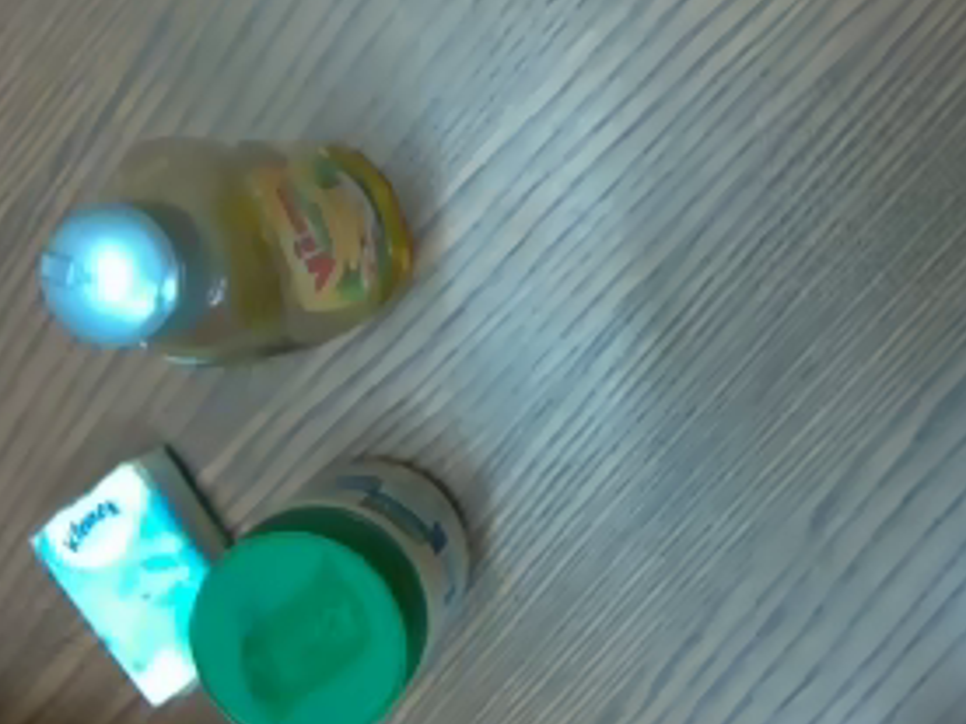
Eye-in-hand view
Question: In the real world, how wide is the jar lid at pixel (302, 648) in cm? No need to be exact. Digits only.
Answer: 6

